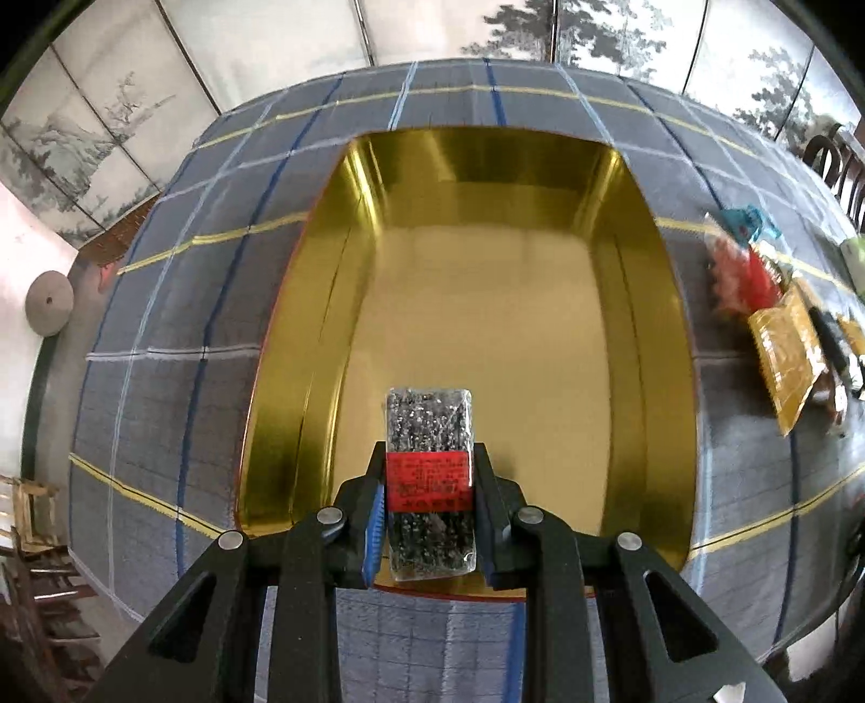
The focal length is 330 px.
Could you tell me whether the red label would fit into a gap 6 cm wide?
Answer:
yes
